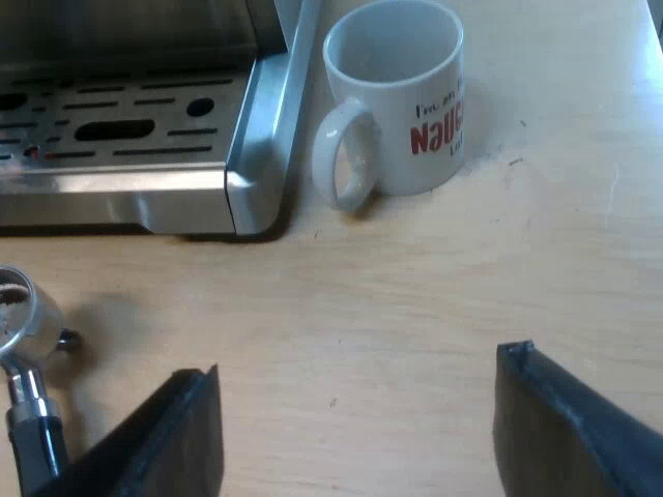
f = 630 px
3D distance between the metal holder at (23, 316) and the white mug at (399, 98): 24.4 cm
true distance the spot at pixel (175, 256) to the spot at pixel (515, 27): 32.2 cm
direct distance the spot at pixel (362, 52)–the spot at pixel (550, 344): 21.7 cm
depth excess of the spot at pixel (362, 52) over the metal holder at (23, 316): 5.4 cm
the spot at pixel (120, 373) distance from the spot at pixel (251, 226): 11.8 cm
viewer distance to the white mug at (399, 98): 35.7 cm
camera proximity the spot at pixel (515, 27) vs the spot at pixel (251, 226): the spot at pixel (251, 226)
the spot at pixel (550, 344) range from camera: 34.7 cm
